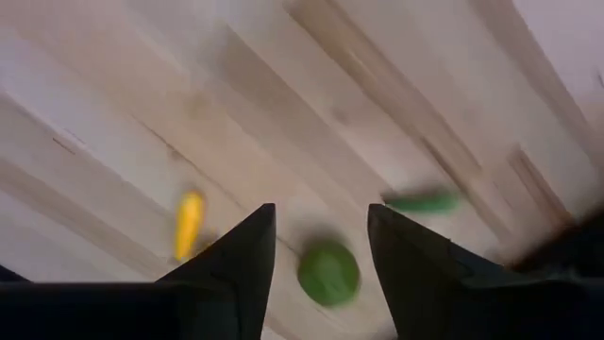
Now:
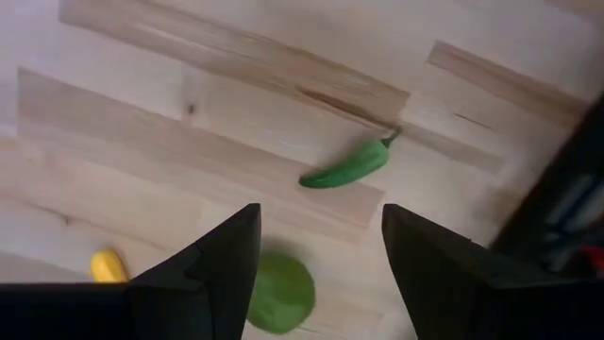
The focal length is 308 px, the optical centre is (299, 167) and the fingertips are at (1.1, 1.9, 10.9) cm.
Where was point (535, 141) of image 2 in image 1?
[532, 228]
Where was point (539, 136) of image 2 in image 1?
[536, 226]
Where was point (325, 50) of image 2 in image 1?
[454, 122]
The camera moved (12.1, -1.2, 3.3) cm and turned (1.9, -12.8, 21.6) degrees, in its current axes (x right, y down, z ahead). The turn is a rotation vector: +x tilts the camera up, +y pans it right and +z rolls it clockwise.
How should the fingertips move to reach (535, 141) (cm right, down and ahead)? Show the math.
Match in image 1: (532, 228)
Lens distortion: small
Without the rotation = (532, 228) rotated by (-1.9, 12.8, -21.6) degrees = (675, 127)
Parallax in x = 675 − 535 = 140 px
Pixels from centre = 675 − 299 = 376 px
Depth = (focal length × move right − pixels from centre × move ahead) ÷ parallax = (308 × 12.1 − 376 × 3.3) ÷ 140 = (3726.8 − 1240.8) ÷ 140 = 2486 ÷ 140 = 17.8 cm
Right of the camera ≈ 13.8 cm
Down from the camera ≈ -1.5 cm
From the fingertips = (right, down, depth) − fingertips = (13.8, -1.5, 17.8) − (1.1, 1.9, 10.9) = (12.7, -3.4, 6.9) cm
Between the fingers? no
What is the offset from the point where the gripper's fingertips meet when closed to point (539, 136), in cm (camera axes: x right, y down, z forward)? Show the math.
Match in image 1: (536, 226)
Lens distortion: small
Without the rotation = (536, 226) rotated by (-1.9, 12.8, -21.6) degrees = (680, 123)
Parallax in x = 680 − 539 = 141 px
Pixels from centre = 680 − 299 = 381 px
Depth = (focal length × move right − pixels from centre × move ahead) ÷ parallax = (308 × 12.1 − 381 × 3.3) ÷ 141 = (3726.8 − 1257.3) ÷ 141 = 2469.5 ÷ 141 = 17.5 cm
Right of the camera ≈ 13.8 cm
Down from the camera ≈ -1.8 cm
From the fingertips = (right, down, depth) − fingertips = (13.8, -1.8, 17.5) − (1.1, 1.9, 10.9) = (12.7, -3.7, 6.6) cm
Between the fingers? no
